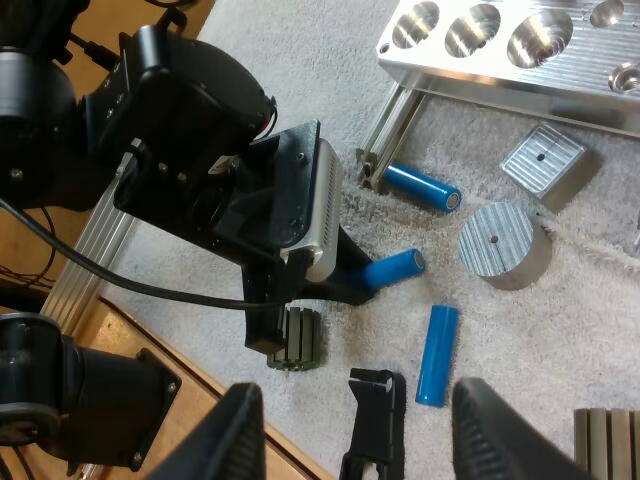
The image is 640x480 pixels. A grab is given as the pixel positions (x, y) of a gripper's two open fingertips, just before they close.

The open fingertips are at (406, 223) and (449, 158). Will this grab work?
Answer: Yes

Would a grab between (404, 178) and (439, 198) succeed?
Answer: No

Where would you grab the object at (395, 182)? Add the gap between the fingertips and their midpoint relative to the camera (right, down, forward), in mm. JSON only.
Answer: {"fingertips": [[407, 210], [435, 165]], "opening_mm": 39, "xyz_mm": [71, -47, 460]}

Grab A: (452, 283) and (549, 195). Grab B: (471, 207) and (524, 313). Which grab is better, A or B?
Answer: B

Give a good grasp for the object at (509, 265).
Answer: [[456, 236], [573, 250]]

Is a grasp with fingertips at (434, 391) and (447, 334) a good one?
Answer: No

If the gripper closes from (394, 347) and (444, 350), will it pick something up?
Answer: No

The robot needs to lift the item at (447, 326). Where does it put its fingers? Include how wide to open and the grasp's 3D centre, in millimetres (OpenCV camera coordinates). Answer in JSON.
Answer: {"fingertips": [[416, 353], [469, 360]], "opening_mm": 40, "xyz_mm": [75, 70, 400]}

